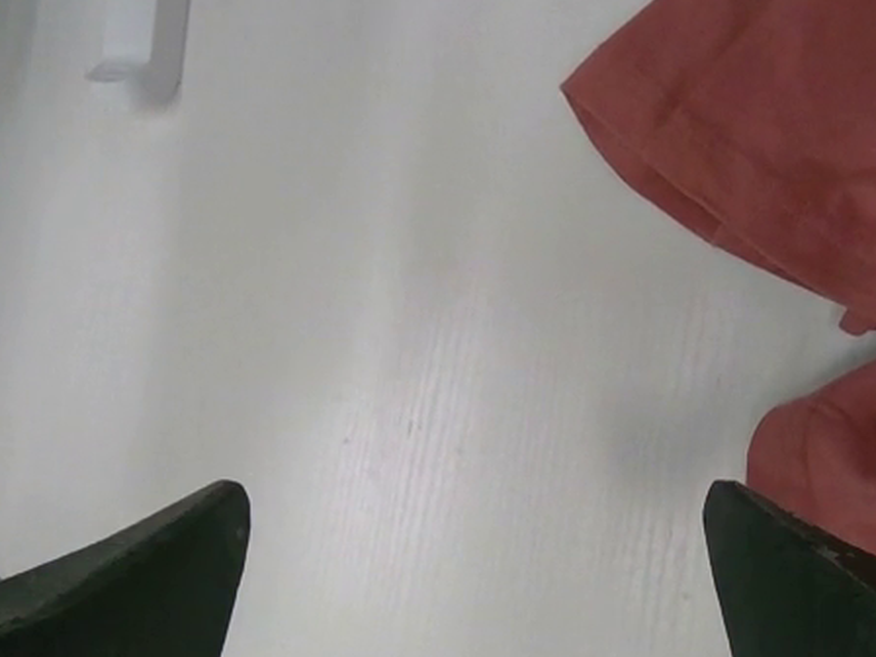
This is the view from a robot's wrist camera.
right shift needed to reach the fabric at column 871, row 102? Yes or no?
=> yes
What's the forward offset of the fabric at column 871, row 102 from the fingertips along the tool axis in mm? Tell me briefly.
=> Estimated 140 mm.
